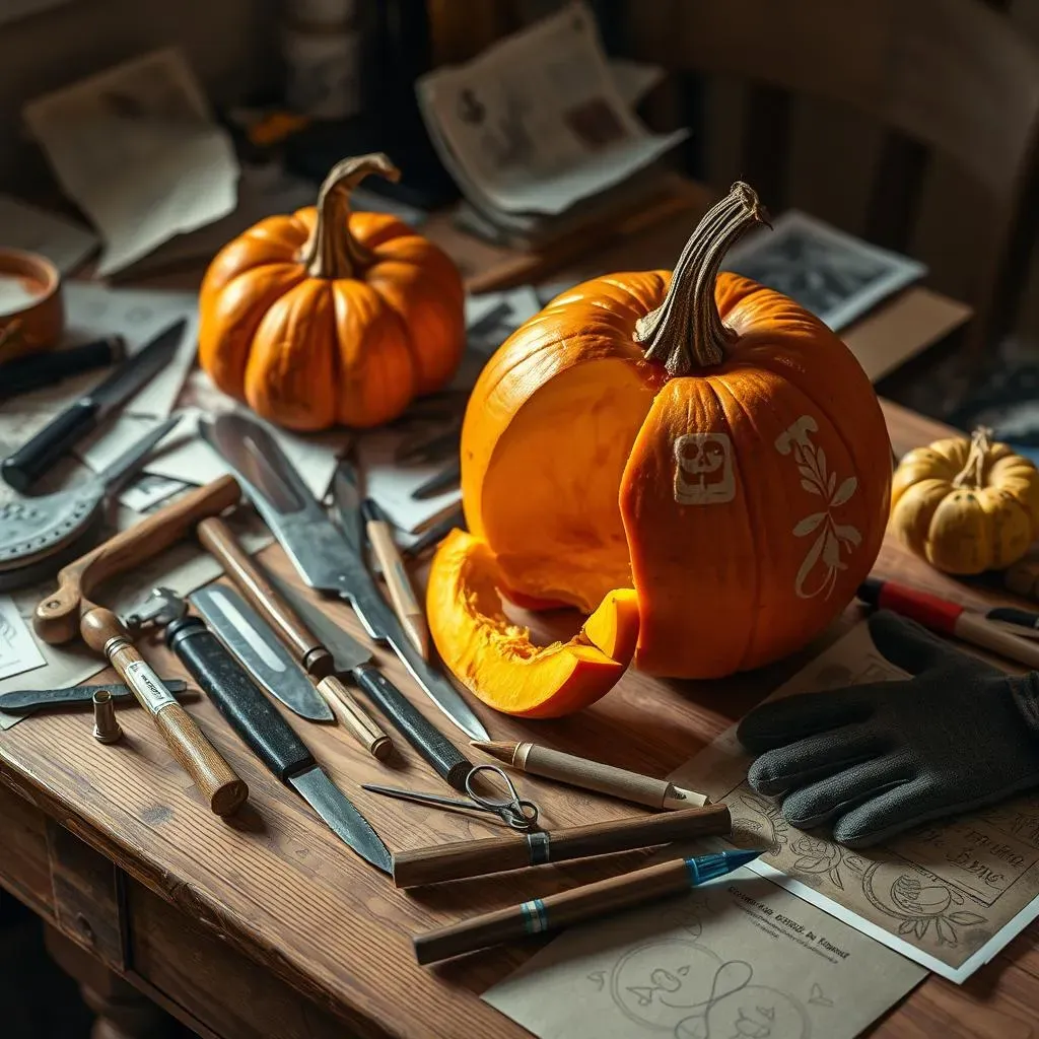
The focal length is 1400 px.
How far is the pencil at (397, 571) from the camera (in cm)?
111.3
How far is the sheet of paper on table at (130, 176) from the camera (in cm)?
159.8
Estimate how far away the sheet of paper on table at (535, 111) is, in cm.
166.2
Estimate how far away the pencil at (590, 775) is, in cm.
94.5
